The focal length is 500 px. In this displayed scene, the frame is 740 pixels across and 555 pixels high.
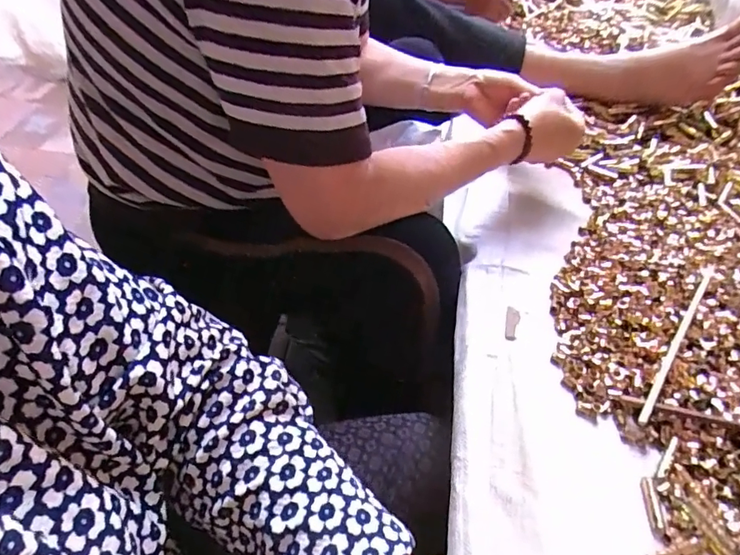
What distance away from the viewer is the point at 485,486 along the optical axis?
0.369 meters

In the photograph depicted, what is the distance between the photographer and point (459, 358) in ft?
1.527

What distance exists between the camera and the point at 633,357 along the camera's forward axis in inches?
18.41

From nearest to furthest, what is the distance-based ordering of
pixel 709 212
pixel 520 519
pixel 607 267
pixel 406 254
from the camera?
pixel 520 519
pixel 406 254
pixel 607 267
pixel 709 212

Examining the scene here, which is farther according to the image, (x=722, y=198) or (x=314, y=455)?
(x=722, y=198)

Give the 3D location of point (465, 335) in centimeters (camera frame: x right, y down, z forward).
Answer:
(9.2, 5.8, 48.2)

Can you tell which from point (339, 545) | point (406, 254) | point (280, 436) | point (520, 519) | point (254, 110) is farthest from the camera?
point (406, 254)

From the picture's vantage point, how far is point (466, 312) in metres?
0.508

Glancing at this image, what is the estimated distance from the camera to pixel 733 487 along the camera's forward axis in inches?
15.39

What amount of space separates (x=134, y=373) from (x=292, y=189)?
0.287m

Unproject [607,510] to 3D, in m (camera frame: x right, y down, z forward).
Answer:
(0.178, 0.176, 0.371)

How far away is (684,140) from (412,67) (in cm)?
46.6

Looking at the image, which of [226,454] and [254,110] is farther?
[254,110]

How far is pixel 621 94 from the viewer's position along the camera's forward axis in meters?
0.930

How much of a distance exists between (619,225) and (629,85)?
0.404 m

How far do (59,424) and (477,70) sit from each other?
0.719 meters

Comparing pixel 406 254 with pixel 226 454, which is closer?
pixel 226 454

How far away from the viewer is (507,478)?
37.2 centimetres

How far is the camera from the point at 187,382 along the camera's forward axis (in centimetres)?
29.5

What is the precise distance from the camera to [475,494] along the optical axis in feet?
1.203

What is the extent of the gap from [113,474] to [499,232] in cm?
49.8

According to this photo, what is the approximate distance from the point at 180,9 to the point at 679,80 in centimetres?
81.8

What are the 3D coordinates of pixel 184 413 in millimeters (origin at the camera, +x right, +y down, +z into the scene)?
(-113, 83, 295)
